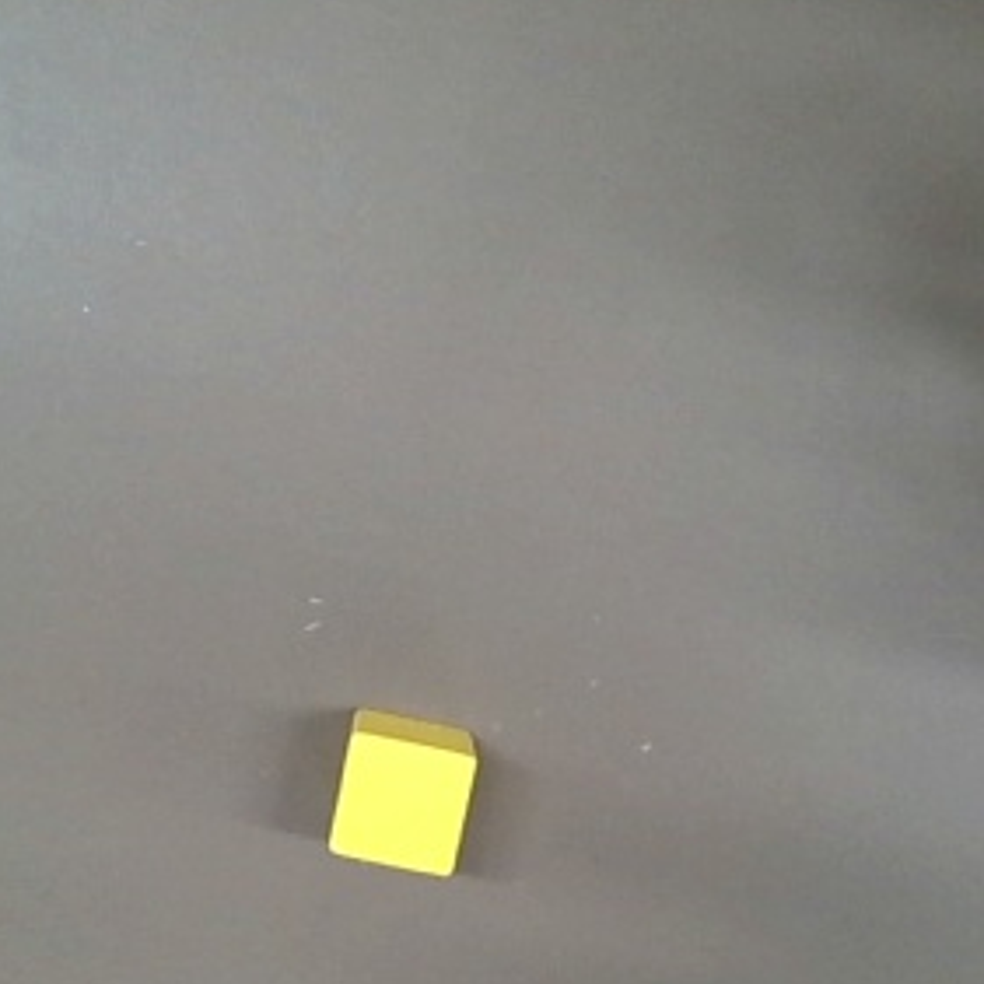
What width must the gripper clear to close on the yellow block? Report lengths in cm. approximately 5.0 cm
